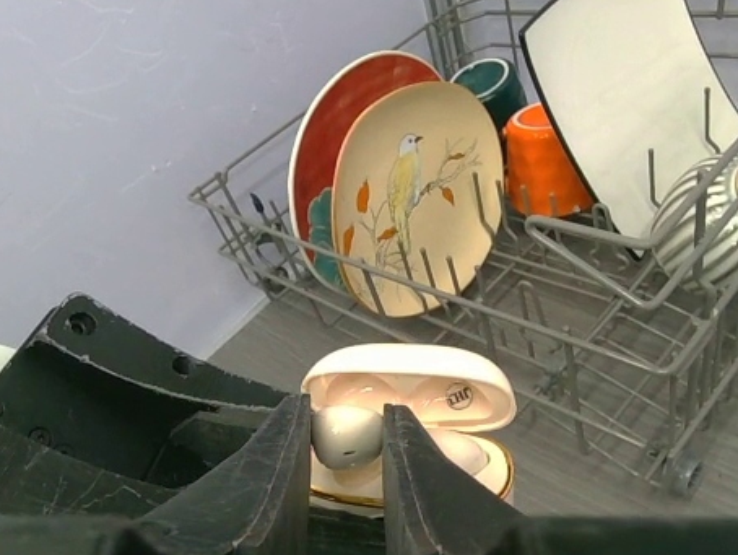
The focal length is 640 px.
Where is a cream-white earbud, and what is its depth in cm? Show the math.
Location: (345, 432)
Opposite edges: (347, 406), (347, 467)
Size in the image = 467 - 406 = 61 px
Actual size: about 1.4 cm
Depth = focal length * actual size / size in the image = 640 * 1.4 / 61 = 14.7 cm
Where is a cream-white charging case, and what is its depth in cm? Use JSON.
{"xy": [454, 388], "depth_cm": 15.1}
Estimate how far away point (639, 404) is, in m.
0.49
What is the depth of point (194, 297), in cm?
70.5
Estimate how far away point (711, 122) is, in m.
0.57
